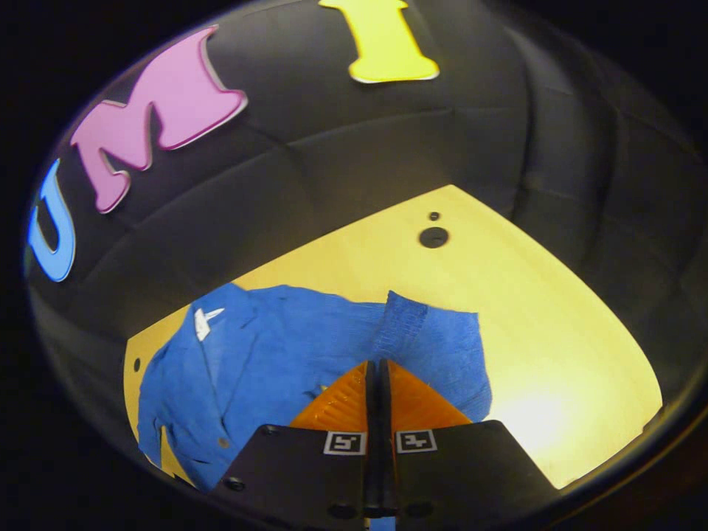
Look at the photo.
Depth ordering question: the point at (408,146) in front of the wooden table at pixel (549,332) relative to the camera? No.
